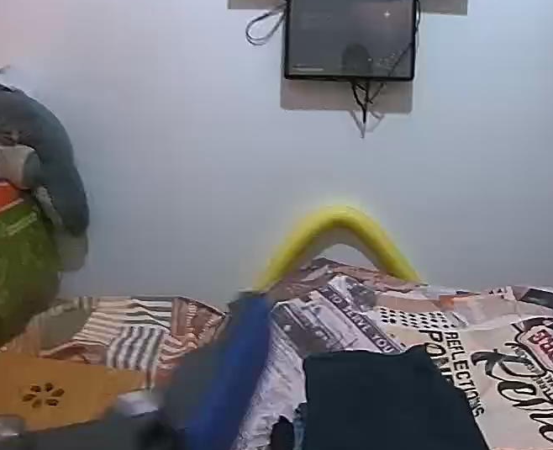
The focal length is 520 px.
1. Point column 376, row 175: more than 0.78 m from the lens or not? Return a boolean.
True
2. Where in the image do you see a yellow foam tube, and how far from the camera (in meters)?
column 337, row 223, 1.6 m
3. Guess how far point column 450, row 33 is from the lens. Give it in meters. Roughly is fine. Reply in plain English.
The camera is separated from point column 450, row 33 by 1.5 m.
